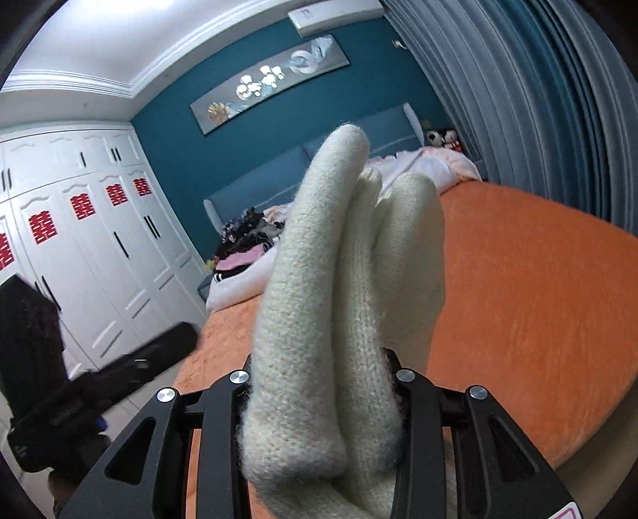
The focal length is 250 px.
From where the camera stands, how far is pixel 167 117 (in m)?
1.706

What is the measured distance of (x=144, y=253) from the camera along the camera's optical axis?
1546 millimetres

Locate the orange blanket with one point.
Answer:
(538,300)

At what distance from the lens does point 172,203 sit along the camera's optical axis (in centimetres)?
202.7

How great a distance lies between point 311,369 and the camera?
0.221 feet

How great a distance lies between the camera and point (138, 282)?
4.595ft

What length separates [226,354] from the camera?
851 millimetres

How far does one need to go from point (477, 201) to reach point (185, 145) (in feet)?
7.629

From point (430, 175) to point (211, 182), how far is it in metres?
1.774

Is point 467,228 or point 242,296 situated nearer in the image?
point 467,228

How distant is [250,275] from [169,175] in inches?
63.62

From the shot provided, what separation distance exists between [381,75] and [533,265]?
80.84 inches

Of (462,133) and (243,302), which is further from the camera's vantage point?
(462,133)

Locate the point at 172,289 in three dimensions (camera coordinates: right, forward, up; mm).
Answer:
(-1202, 1738, -153)

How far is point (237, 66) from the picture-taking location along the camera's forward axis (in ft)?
5.177

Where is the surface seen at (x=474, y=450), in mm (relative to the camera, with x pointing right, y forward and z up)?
(45, 48, -53)

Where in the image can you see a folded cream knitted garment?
(339, 304)

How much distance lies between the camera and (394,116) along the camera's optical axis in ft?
5.581

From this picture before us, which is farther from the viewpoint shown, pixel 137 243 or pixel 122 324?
pixel 137 243
